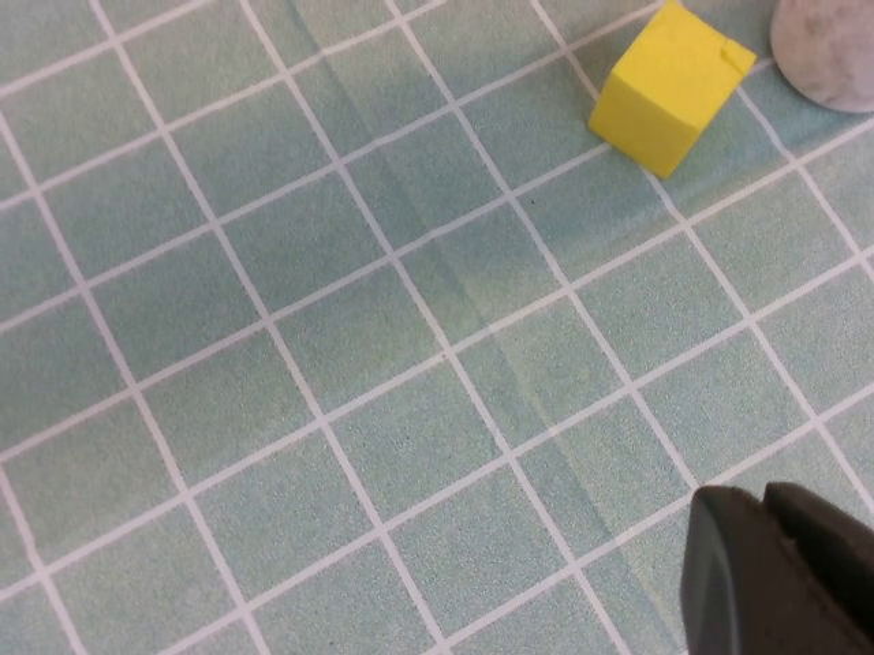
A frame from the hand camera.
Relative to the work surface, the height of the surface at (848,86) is 1.9 centimetres.
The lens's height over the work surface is 27.2 centimetres.
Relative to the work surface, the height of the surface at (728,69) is 3.6 centimetres.
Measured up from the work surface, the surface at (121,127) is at 0.0 centimetres.
